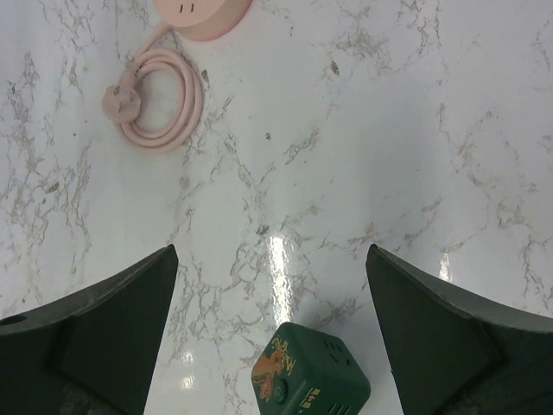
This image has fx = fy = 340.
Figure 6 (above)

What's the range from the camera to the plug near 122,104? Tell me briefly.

Depth: 33.0 centimeters.

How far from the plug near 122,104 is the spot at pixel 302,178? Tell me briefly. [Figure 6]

Approximately 19.4 centimeters.

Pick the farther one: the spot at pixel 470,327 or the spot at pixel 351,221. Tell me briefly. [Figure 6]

The spot at pixel 351,221.

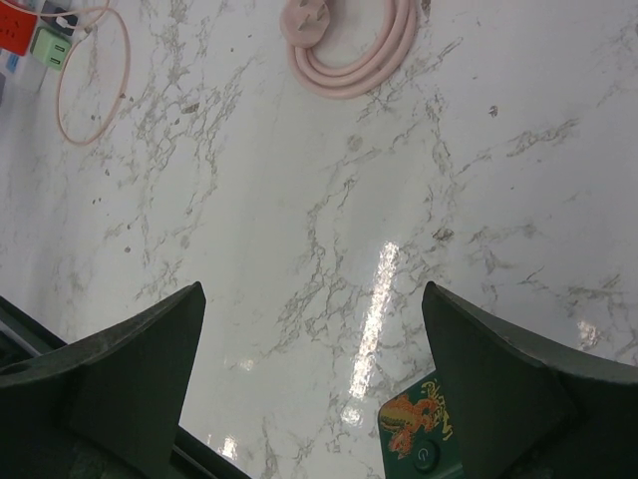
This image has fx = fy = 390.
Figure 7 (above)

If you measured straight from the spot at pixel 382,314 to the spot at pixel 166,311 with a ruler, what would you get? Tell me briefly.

Somewhere around 18.3 centimeters.

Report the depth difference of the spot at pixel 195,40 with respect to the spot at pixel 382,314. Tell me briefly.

Estimated 12.6 centimeters.

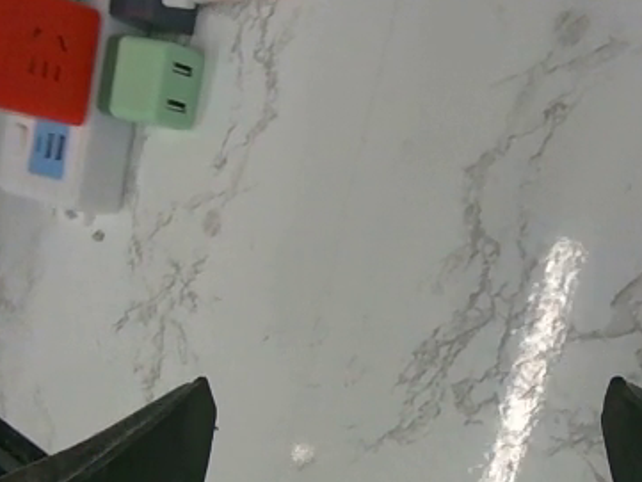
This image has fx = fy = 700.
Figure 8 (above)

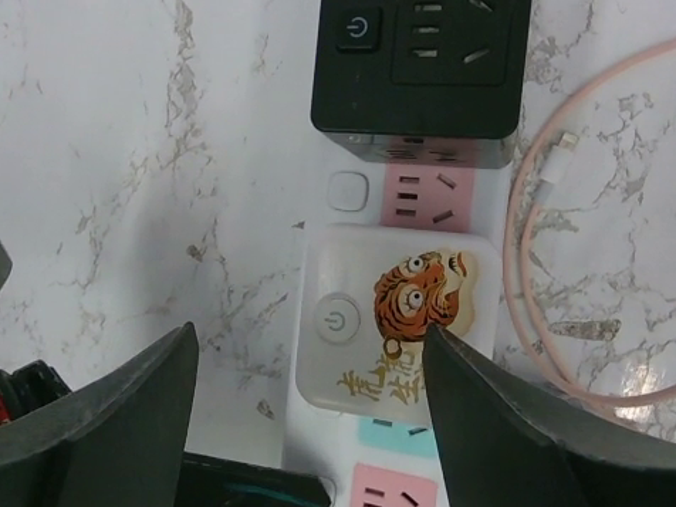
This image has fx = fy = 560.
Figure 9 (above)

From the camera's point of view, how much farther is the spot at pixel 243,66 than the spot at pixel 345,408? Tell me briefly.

By about 10.7 centimeters.

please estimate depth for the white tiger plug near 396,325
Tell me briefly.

Roughly 15.8 centimeters.

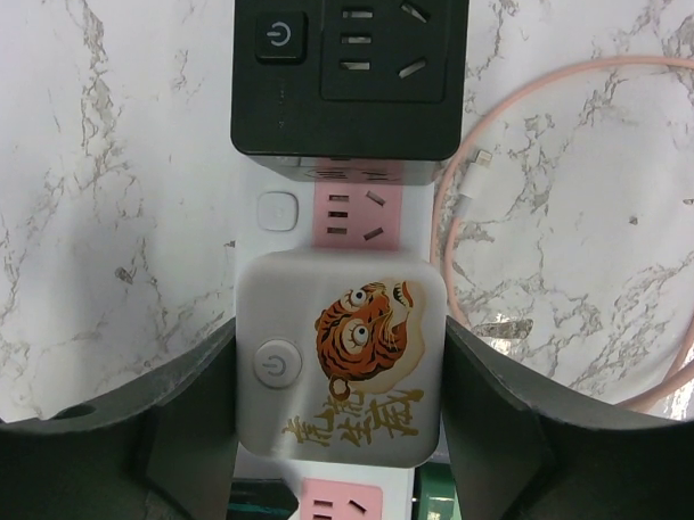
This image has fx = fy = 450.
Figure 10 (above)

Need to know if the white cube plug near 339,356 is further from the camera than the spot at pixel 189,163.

No

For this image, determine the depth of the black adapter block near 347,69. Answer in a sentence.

Its depth is about 11.1 centimeters.

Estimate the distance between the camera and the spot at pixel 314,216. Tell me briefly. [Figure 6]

Roughly 28.5 centimeters.

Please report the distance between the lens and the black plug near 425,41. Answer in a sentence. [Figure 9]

That's 15.5 centimeters.

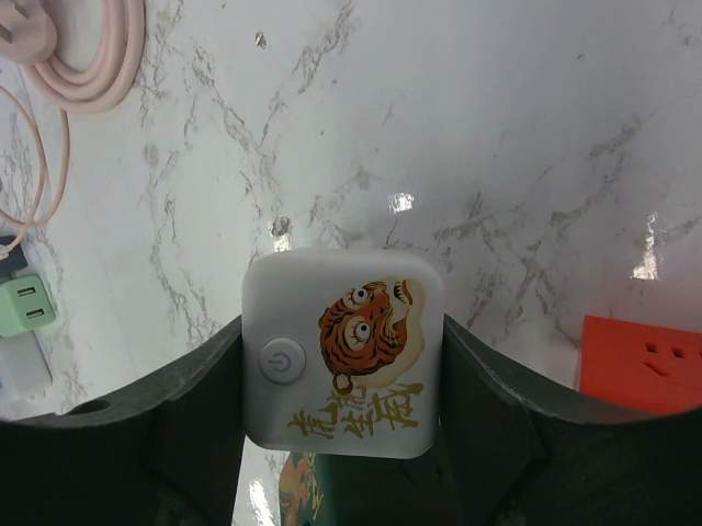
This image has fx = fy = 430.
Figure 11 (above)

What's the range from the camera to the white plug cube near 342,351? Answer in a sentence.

The depth is 11.6 centimeters.

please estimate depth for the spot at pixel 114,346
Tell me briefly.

Close to 30.7 centimeters.

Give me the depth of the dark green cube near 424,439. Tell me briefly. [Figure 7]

18.8 centimeters, roughly.

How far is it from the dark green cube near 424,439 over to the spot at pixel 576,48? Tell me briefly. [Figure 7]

Around 23.3 centimeters.

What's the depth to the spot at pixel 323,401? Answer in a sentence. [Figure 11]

It's 11.7 centimeters away.

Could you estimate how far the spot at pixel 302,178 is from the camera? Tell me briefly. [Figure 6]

29.0 centimeters from the camera.

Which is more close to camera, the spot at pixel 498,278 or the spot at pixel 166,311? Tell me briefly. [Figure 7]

The spot at pixel 166,311, I think.

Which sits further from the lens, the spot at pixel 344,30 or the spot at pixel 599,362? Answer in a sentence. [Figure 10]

It's the spot at pixel 599,362.

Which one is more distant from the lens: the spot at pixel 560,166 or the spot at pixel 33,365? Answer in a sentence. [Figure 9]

That's the spot at pixel 560,166.

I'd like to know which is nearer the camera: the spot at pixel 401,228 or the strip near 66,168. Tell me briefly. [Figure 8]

Closer: the spot at pixel 401,228

